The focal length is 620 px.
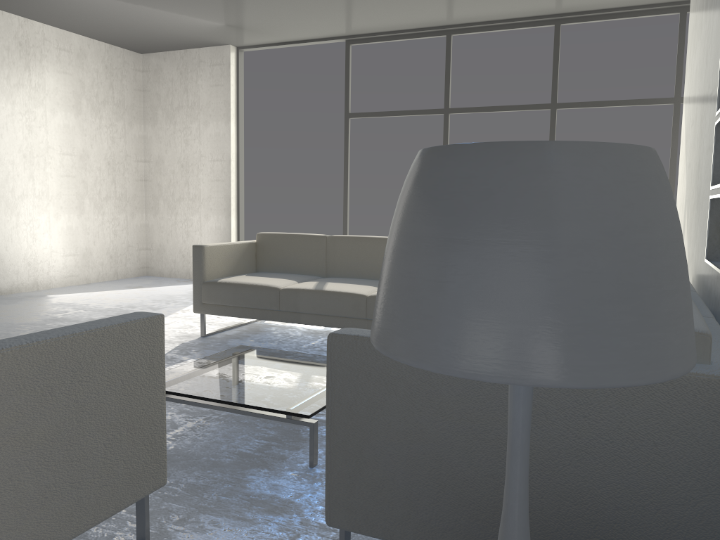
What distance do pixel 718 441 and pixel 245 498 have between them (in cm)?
128

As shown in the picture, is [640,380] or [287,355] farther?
[287,355]

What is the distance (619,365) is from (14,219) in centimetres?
617

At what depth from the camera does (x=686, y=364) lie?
1.92ft

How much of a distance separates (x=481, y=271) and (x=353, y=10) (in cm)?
521

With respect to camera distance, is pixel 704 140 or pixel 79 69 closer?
pixel 704 140

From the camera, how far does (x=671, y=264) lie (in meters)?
0.58

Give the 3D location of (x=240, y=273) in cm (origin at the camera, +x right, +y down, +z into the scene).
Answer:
(-83, 2, 433)

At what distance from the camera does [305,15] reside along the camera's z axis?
5435 mm

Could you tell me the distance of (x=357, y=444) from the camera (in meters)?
1.33

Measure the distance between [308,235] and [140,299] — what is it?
2020mm

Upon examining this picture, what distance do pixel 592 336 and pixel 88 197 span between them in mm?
6652

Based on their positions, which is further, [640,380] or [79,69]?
[79,69]

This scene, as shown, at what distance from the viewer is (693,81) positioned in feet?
11.0

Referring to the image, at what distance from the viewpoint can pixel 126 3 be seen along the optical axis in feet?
17.0

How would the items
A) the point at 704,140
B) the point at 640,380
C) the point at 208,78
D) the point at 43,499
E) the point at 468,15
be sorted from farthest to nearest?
the point at 208,78 → the point at 468,15 → the point at 704,140 → the point at 43,499 → the point at 640,380

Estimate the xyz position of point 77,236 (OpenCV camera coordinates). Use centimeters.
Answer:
(-287, -34, 633)

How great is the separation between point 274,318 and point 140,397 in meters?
2.31

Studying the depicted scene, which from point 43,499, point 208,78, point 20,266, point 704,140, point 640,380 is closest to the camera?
point 640,380

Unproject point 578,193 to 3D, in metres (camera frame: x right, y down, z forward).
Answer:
(0.19, -0.07, 0.55)

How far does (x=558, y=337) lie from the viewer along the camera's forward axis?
0.54 m

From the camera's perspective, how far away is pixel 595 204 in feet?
1.80

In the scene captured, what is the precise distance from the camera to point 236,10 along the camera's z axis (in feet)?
17.5
